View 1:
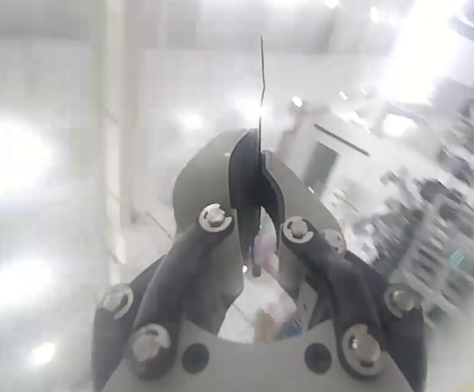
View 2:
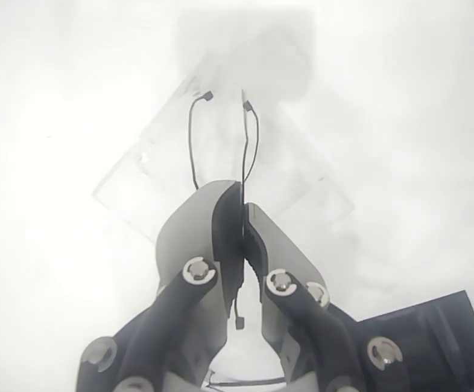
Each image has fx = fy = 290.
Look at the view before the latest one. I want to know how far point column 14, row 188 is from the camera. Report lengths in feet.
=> 11.6 feet
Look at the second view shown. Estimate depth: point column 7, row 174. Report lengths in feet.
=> 0.6 feet
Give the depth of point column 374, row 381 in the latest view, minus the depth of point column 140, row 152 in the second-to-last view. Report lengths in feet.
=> -13.5 feet
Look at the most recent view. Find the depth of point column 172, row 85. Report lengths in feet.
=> 0.5 feet
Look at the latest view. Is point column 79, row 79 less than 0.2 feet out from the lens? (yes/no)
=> No
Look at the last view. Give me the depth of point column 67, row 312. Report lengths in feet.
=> 0.8 feet
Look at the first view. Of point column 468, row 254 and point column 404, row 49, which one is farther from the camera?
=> Point column 404, row 49
